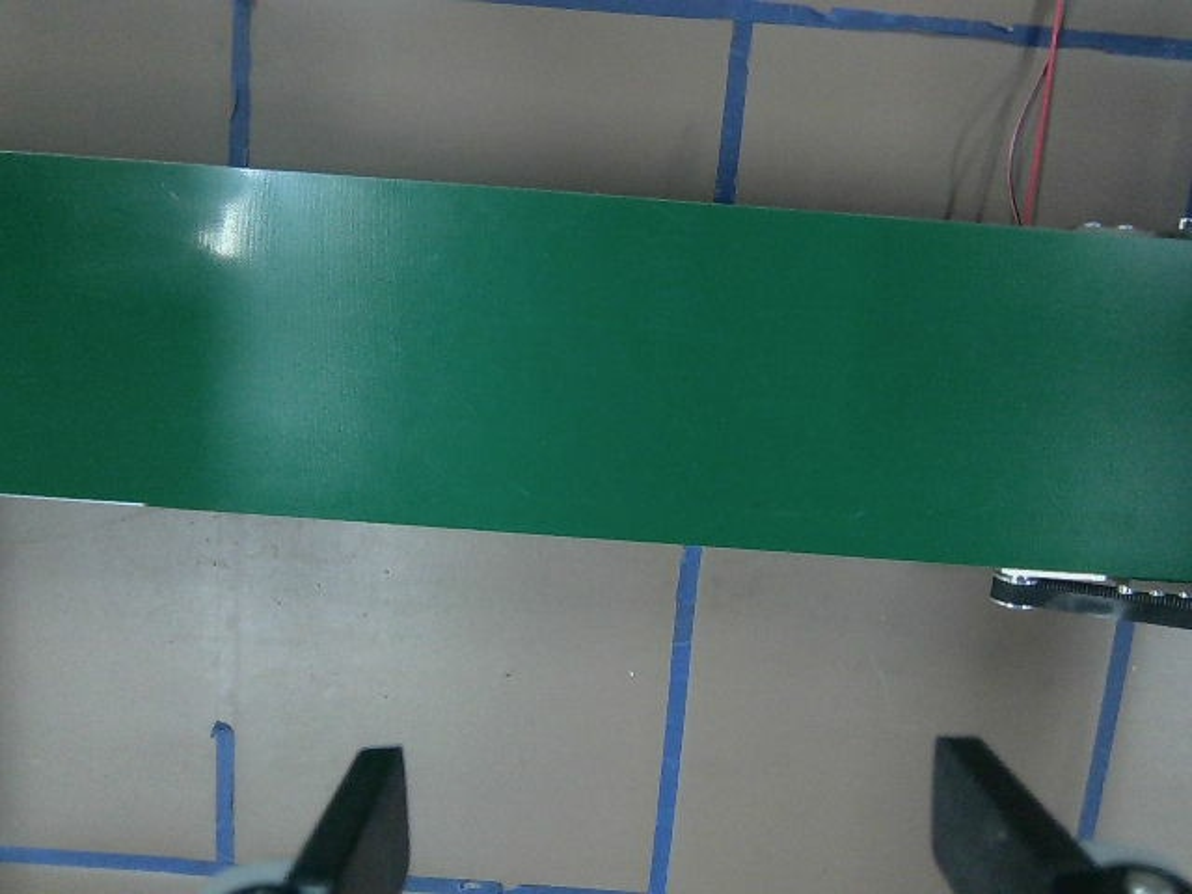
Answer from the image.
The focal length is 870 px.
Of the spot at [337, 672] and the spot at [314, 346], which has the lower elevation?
spot at [337, 672]
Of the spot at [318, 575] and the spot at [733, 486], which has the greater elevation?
spot at [733, 486]
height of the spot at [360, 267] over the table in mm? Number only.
71
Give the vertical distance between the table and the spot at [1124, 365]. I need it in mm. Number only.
72
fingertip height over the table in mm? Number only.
298
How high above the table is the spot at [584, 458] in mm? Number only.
72
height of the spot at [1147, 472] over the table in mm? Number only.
72
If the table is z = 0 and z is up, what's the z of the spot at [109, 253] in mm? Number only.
71
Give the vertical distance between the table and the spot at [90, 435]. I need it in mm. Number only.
72
